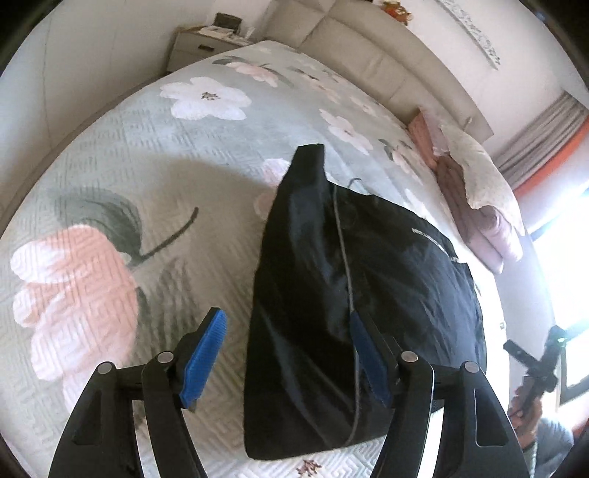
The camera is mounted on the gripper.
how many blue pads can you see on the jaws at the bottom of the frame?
Two
how far away is pixel <145, 327> from the camera in this shot
Report lengths in centimeters.
15.0
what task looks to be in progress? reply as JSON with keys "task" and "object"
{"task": "folding or arranging clothing", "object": "black garment"}
Pixel <187, 75> is how far from the camera, in centimeters?
33.3
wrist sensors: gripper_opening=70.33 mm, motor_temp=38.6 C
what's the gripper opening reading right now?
The gripper opening reads 70.33 mm.
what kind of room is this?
A bedroom
How distant is the floral bedspread @ <110, 177> from pixel <454, 209>, in centimeters?
117.4
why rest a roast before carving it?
Resting lets the juices settle back into the meat so less runs out when you cut it.
Find out if the floral bedspread @ <110, 177> is farther than 40cm from the camera
(Y/N)
N
